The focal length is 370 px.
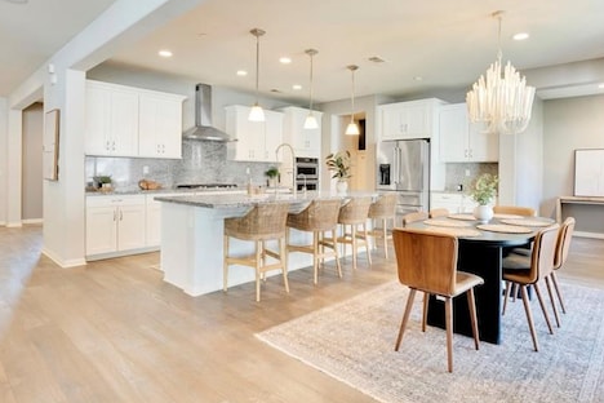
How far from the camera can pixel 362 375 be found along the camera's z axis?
2.29 m

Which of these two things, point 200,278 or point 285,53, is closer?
point 200,278

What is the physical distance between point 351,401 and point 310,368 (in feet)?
1.27

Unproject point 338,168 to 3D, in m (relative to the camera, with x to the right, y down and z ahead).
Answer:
(0.54, -0.48, 5.27)

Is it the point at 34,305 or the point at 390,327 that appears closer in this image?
the point at 390,327

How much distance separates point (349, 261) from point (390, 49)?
280 centimetres

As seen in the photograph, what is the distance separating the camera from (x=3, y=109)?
26.1 feet

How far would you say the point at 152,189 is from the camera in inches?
229

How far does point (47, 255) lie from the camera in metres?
5.36

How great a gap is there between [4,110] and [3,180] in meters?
1.47

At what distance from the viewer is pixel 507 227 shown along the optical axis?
2844 mm

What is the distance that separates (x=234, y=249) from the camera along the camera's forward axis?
163 inches

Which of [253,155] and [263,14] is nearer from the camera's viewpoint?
[263,14]

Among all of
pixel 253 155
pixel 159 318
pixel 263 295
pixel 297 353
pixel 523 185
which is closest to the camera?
pixel 297 353

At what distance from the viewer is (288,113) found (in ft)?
24.7

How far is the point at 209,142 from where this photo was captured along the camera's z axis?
6.90 meters

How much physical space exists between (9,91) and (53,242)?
4193mm

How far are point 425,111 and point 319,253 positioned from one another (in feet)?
11.8

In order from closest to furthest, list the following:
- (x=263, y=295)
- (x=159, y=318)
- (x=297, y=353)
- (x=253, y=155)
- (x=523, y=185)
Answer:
(x=297, y=353), (x=159, y=318), (x=263, y=295), (x=523, y=185), (x=253, y=155)

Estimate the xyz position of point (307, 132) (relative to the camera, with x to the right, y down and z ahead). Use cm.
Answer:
(14, -149, 779)

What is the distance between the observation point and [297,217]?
13.5 feet

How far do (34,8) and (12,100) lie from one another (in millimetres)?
5299

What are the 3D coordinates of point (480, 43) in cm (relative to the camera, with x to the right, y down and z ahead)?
(210, -186, 411)
